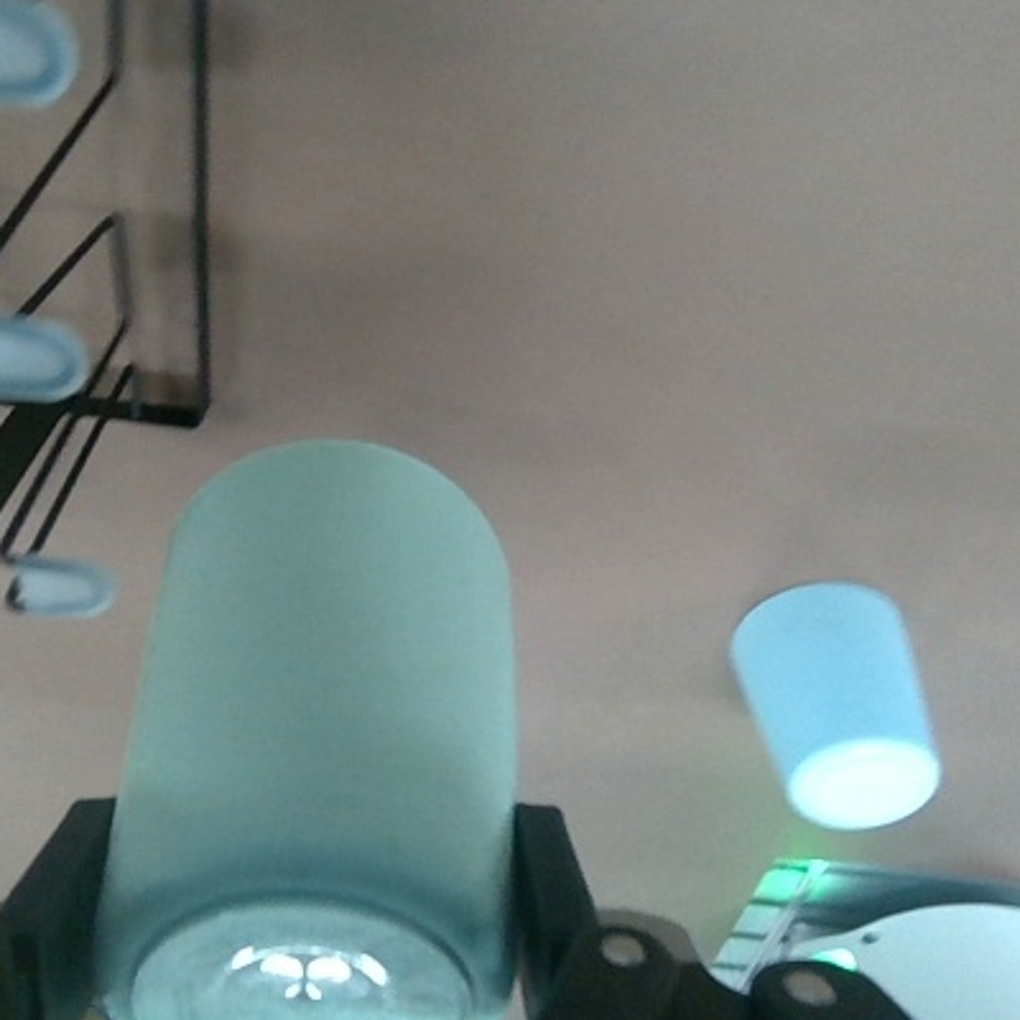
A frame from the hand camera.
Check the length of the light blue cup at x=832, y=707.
10.3 centimetres
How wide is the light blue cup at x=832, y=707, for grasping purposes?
6.8 centimetres
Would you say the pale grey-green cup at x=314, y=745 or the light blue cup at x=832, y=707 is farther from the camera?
the light blue cup
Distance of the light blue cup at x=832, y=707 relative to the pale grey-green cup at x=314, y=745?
32.8 centimetres
